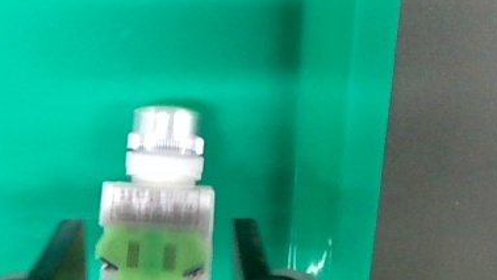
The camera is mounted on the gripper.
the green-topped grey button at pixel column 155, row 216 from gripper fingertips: 0.02 m
